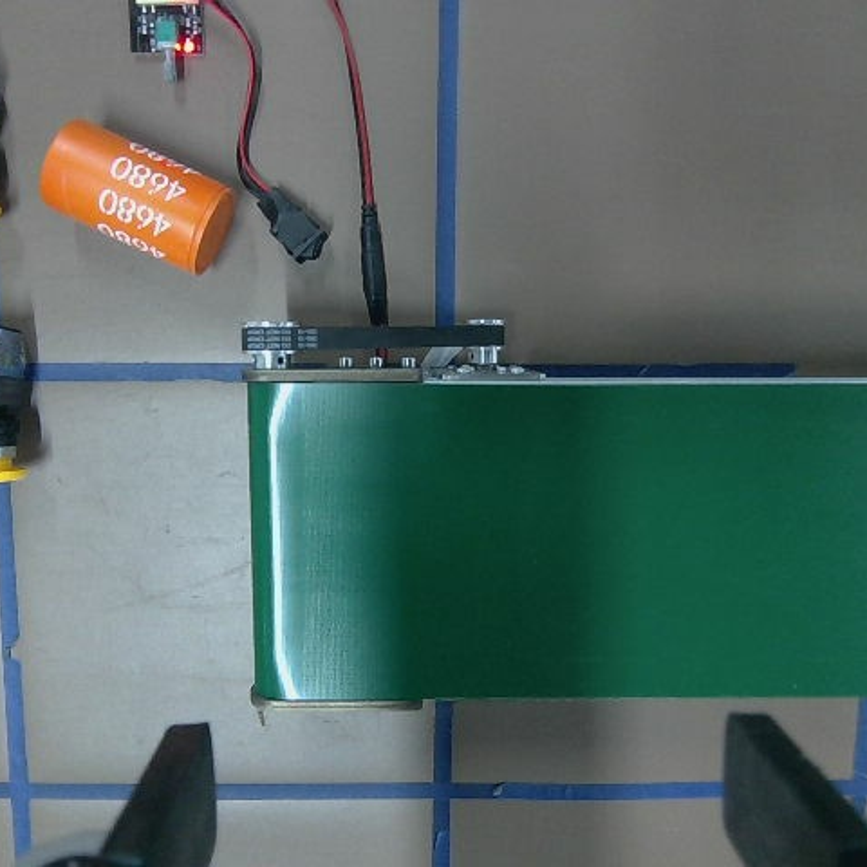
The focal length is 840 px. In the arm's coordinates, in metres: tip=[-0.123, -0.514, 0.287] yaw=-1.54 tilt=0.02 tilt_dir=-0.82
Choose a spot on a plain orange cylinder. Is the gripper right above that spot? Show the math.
Plain orange cylinder: pixel (100, 179)
Going straight down, the gripper lands at: (420, 515)
Gap right in the picture ≈ -0.143 m
Gap up in the picture ≈ 0.156 m
Picture right, in the arm's axes = (cos(yaw), sin(yaw)) = (cos(-1.54), sin(-1.54)) = (0.031, -1.000)
Picture up, in the arm's axes = (-sin(yaw), cos(yaw)) = (1.000, 0.031)
Move = gap right × picture right + gap up × picture up = -0.143 × (0.031, -1.000) + 0.156 × (1.000, 0.031) = (0.152, 0.148) m
New position = tip + move = (-0.123, -0.514) + (0.152, 0.148) = (0.029, -0.366) m
Distance to move = √(0.152² + 0.148²) = 0.212 m
Lined up (within 0.02 m)? 0.212 ≥ 0.02, so no
